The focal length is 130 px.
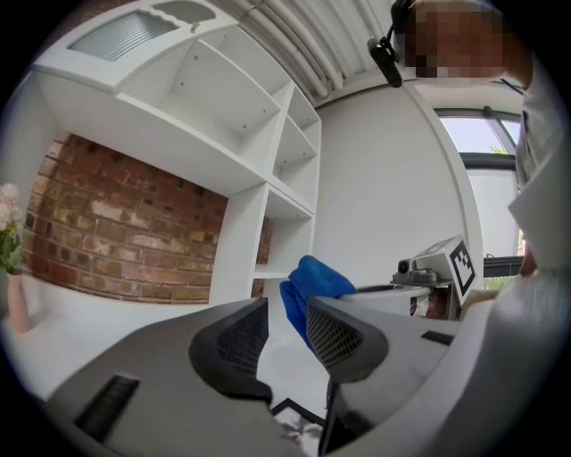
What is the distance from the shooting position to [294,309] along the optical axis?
0.131m

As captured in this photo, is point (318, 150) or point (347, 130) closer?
point (318, 150)

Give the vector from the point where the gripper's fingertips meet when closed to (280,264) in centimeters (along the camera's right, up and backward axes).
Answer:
(-3.4, -11.5, -50.1)

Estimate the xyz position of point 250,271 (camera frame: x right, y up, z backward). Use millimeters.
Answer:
(-90, -108, -322)

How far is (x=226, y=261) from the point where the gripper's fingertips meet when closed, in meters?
0.358

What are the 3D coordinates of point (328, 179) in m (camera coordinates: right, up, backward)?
(0.329, 0.377, -0.983)

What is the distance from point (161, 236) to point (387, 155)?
1.315 metres

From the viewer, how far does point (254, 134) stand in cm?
48.9

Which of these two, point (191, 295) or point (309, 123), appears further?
point (309, 123)

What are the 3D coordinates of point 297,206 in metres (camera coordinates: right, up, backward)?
(0.041, 0.079, -0.481)

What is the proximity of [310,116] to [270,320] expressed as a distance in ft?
3.764

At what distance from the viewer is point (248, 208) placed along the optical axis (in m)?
0.395

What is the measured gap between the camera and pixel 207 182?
40.8 cm

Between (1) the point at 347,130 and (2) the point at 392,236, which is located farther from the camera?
(1) the point at 347,130

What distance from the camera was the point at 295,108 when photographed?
2.121 ft

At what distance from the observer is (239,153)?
1.741 feet

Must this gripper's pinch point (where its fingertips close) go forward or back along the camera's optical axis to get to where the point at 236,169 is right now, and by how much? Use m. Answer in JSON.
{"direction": "forward", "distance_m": 0.212}

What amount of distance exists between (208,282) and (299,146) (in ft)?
2.492

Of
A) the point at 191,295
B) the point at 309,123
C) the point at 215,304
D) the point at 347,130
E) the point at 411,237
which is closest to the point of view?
the point at 215,304

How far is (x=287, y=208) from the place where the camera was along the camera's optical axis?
0.505 m

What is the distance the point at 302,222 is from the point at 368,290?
1.481ft

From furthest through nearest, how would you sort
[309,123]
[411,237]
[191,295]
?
[309,123], [411,237], [191,295]

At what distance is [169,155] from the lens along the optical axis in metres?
0.265

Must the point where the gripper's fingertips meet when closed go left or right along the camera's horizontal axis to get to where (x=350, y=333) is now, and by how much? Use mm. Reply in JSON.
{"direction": "right", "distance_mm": 27}

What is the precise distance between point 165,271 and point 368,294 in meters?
0.599

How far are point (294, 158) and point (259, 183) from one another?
16.64 inches

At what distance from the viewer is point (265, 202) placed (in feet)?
1.209
